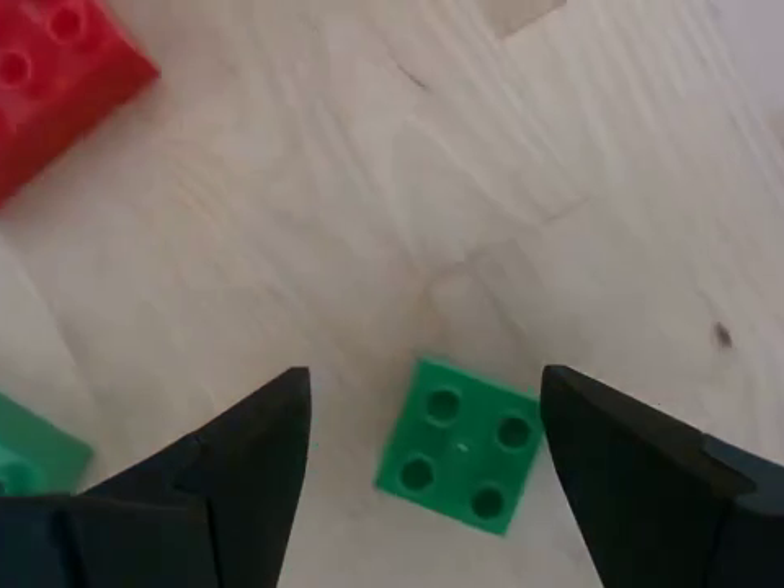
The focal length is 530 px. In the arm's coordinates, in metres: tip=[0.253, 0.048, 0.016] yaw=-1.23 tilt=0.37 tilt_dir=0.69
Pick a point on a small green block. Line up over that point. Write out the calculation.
Small green block: at (464, 445)
Spot straight below the gripper: (426, 380)
Offset right in the picture ~ 0.008 m
Offset up in the picture ~ -0.013 m
Picture right, in the arm's axes = (cos(yaw), sin(yaw)) = (cos(-1.23), sin(-1.23)) = (0.334, -0.942)
Picture up, in the arm's axes = (-sin(yaw), cos(yaw)) = (0.942, 0.334)
Move = offset right * picture right + offset up * picture up = 0.008 * (0.334, -0.942) + (-0.013) * (0.942, 0.334) = (-0.010, -0.012) m
Goal = tip + move = (0.253, 0.048) + (-0.010, -0.012) = (0.243, 0.036) m
Length of the move = sqrt((-0.010)**2 + (-0.012)**2) = 0.016 m
Lined up already (within 0.02 m)? 0.016 < 0.02, so yes
